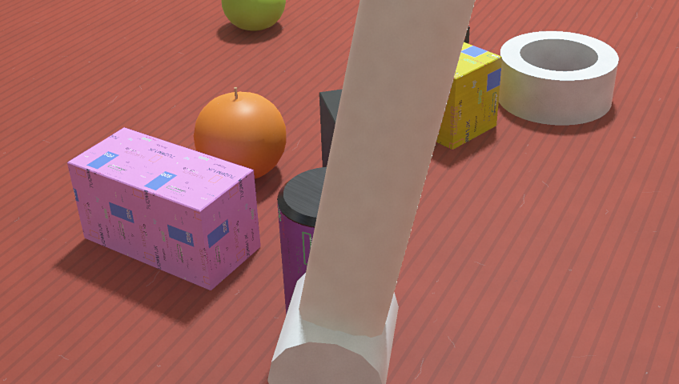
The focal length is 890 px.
I need the actual distance from point <261, 12> to the box at <166, 206>, not the on-screen one. 45cm.
Point <444, 163> and the box at <166, 206>: which one is nearer to the camera? The box at <166, 206>.
Camera distance of point <31, 26>? 110cm.
is point <116, 202> closer than 90cm to the camera
Yes or no? Yes.
